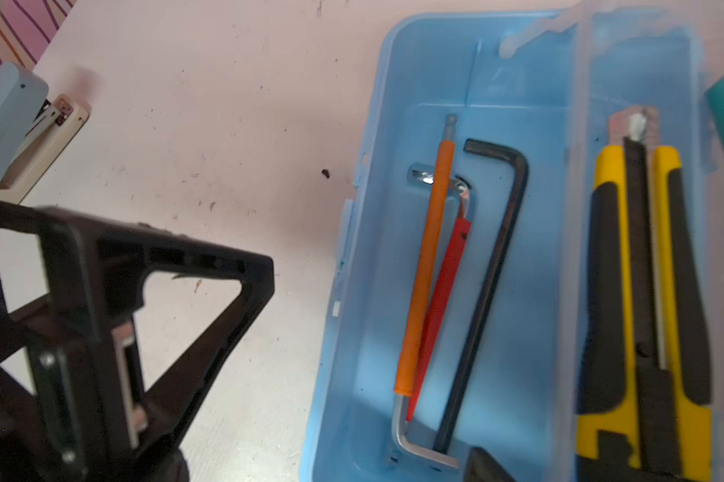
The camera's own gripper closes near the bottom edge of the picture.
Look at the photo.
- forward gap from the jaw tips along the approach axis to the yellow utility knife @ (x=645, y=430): 0.028 m
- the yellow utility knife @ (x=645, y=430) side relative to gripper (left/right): right
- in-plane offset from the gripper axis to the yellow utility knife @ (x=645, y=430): 0.117 m to the right, 0.022 m down
